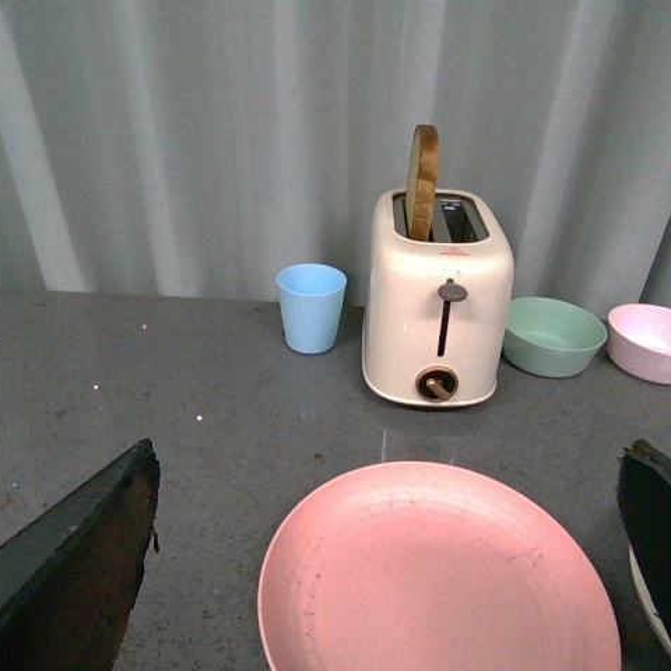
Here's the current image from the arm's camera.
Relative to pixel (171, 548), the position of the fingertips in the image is higher.
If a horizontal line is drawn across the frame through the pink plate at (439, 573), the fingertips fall above it.
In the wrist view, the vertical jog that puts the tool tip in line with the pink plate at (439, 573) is 27.6 cm down.
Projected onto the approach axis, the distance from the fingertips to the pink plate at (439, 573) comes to 18.8 cm.
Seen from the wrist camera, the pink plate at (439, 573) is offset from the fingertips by 6.6 cm right.
